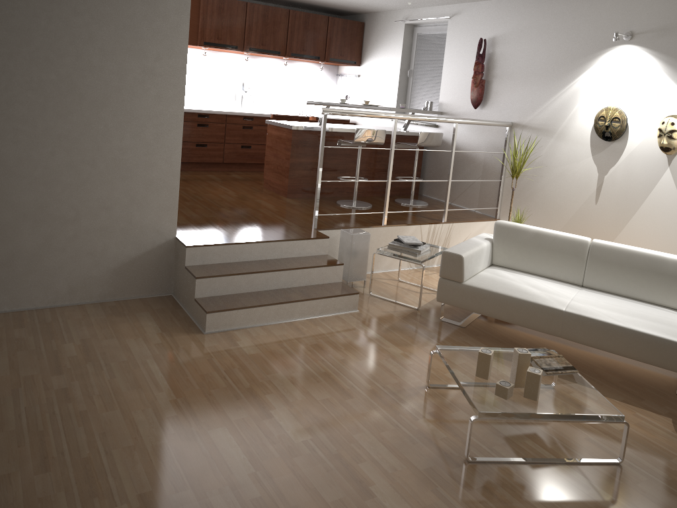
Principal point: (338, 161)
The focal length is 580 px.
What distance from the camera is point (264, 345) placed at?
12.2 feet

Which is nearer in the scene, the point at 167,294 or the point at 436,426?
the point at 436,426

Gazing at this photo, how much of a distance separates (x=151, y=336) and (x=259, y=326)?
0.71 meters

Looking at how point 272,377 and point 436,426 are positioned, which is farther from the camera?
point 272,377

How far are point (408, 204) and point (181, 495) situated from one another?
4.53 meters

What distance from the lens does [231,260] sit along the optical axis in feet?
14.3

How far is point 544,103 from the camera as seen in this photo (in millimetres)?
5767

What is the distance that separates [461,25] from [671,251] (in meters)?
3.35

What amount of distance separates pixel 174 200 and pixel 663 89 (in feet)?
13.2

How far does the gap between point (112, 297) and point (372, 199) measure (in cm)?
327

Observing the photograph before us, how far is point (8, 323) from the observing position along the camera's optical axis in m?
3.67

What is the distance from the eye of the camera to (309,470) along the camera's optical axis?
254 cm

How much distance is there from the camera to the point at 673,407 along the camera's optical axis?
341 centimetres

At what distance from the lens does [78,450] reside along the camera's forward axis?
2.52m

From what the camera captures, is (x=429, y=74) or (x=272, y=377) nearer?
(x=272, y=377)

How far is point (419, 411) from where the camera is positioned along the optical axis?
3.10m

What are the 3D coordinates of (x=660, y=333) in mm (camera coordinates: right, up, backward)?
(1959, -1043, -3519)

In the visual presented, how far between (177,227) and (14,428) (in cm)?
212

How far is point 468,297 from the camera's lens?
4.12 metres

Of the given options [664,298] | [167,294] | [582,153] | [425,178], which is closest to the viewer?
[664,298]

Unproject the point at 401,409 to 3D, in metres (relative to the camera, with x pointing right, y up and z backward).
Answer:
(0.34, -1.33, -3.10)

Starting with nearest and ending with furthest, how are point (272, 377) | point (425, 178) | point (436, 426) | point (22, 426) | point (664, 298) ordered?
point (22, 426)
point (436, 426)
point (272, 377)
point (664, 298)
point (425, 178)

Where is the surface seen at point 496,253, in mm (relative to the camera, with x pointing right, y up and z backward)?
(1264, -737, -4622)
